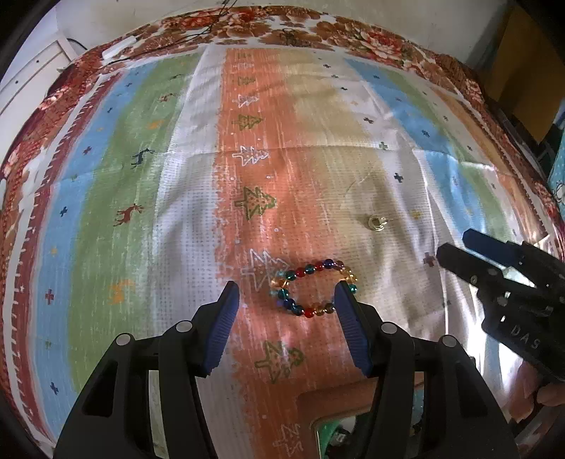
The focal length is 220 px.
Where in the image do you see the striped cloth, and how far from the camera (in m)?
(148, 198), 0.195 m

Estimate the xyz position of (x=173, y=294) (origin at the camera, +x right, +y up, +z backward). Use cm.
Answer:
(-9.5, -5.2, -16.0)

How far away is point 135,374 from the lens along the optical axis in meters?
0.050

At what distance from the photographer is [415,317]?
0.589 ft

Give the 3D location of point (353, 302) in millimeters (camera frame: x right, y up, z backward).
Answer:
(31, -32, -94)

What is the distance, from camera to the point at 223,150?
0.238m

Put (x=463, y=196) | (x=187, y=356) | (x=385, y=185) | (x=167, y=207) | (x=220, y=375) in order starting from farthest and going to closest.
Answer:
1. (x=463, y=196)
2. (x=385, y=185)
3. (x=167, y=207)
4. (x=220, y=375)
5. (x=187, y=356)

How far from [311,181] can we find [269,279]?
11.6cm

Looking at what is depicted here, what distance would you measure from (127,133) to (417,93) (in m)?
0.672

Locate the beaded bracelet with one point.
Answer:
[313, 290]

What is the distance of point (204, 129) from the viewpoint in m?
0.250

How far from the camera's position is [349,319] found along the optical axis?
9.0 cm

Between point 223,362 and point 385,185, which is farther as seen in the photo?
point 385,185

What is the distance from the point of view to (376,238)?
8.38 inches

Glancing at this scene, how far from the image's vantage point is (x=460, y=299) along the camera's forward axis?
0.188 metres

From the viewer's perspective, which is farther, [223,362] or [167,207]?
[167,207]

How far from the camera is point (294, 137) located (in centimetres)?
26.0

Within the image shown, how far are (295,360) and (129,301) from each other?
153 mm

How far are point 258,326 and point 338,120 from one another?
29.1 cm
